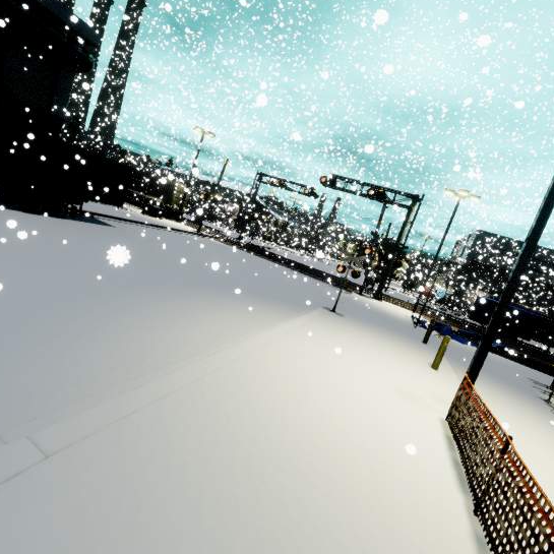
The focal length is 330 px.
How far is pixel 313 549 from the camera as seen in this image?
2989mm

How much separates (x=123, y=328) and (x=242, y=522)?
4.61 meters

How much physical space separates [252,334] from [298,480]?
5.00 m

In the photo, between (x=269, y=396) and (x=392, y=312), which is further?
(x=392, y=312)

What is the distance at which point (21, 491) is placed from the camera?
252cm

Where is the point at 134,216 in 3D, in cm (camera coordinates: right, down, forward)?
(-1171, -501, 2610)

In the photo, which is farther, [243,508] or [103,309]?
[103,309]

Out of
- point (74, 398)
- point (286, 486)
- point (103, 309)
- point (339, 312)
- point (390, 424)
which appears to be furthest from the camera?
point (339, 312)

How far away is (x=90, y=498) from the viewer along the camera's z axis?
267 cm

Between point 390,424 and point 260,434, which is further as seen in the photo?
point 390,424

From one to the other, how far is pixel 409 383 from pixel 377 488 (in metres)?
5.00

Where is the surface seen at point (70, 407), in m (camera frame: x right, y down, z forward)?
(-2.45, 1.54, 3.80)

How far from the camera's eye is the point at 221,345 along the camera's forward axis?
7.21 meters

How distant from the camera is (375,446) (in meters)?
5.06

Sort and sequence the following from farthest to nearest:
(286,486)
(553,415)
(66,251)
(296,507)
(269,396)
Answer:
(553,415) → (66,251) → (269,396) → (286,486) → (296,507)

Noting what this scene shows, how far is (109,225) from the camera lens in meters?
18.7

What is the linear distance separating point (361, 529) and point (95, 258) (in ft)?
34.7

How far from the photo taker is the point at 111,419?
11.7ft

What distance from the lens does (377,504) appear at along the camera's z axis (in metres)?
3.84

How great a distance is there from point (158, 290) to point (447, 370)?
10063 mm

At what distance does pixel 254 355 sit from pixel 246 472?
3283 millimetres

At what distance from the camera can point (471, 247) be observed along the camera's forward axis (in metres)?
61.3

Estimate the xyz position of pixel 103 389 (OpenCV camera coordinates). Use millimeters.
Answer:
(-2404, 1553, 4428)
